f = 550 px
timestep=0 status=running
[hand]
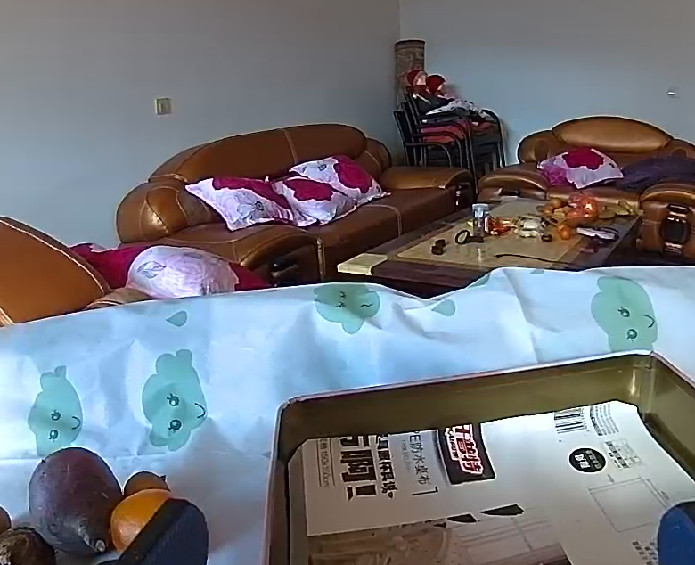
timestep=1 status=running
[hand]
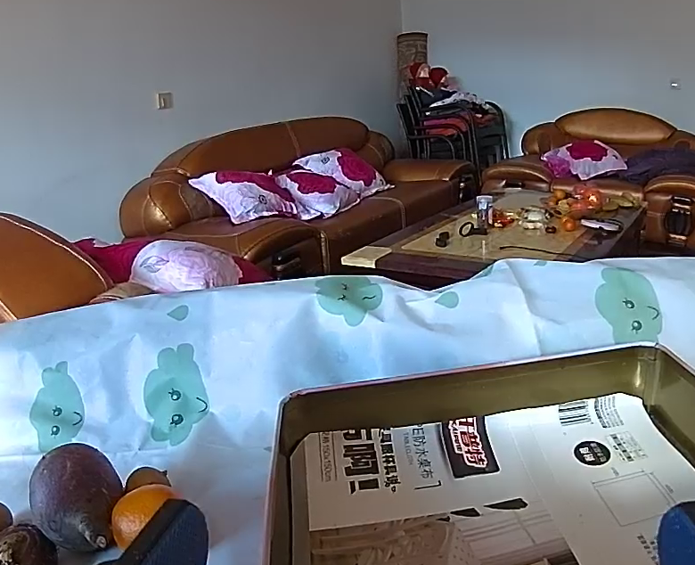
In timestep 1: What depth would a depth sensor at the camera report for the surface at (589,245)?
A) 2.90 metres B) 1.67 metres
B
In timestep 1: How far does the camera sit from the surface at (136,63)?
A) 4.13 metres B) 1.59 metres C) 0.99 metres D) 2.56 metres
D
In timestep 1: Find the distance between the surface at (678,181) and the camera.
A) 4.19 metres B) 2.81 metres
B
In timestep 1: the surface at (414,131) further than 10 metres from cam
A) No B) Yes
A
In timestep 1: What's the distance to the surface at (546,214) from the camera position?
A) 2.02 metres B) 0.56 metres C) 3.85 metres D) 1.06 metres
A
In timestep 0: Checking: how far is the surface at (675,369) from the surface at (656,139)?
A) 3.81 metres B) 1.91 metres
A
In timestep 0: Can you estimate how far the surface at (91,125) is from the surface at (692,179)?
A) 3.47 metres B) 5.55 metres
A
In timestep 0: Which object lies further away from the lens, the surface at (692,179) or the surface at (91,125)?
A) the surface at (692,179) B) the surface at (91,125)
A
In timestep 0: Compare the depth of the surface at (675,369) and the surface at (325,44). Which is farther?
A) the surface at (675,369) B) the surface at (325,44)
B
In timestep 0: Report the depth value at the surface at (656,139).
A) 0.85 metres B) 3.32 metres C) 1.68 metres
B
